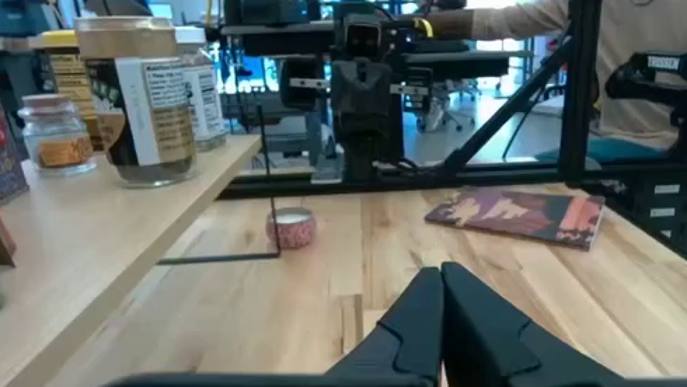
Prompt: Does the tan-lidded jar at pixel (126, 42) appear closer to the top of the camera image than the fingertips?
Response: yes

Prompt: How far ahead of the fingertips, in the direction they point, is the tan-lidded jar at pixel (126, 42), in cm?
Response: around 23.3 centimetres

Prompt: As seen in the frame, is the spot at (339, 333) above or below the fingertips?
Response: below

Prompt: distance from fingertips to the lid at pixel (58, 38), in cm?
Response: around 44.4 centimetres

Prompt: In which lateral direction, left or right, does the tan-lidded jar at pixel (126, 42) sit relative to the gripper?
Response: left

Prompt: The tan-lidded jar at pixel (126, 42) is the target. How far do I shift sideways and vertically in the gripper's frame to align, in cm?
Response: 20.2 centimetres to the left, then 5.6 centimetres up

